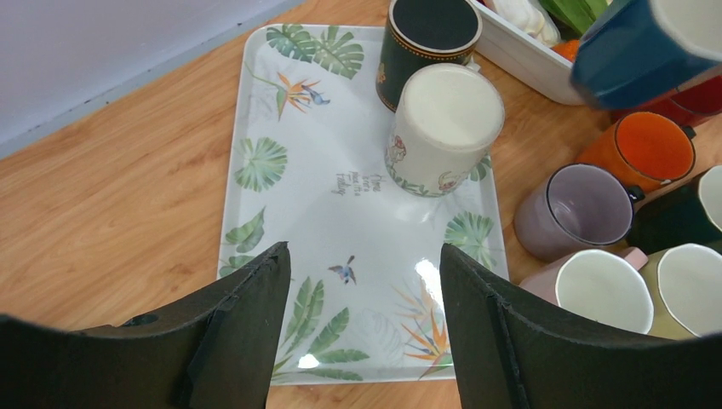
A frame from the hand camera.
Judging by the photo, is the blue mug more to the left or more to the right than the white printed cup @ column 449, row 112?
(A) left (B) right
B
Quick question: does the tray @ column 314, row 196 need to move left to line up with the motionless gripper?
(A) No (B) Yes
A
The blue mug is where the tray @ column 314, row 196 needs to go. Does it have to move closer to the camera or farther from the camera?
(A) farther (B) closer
B
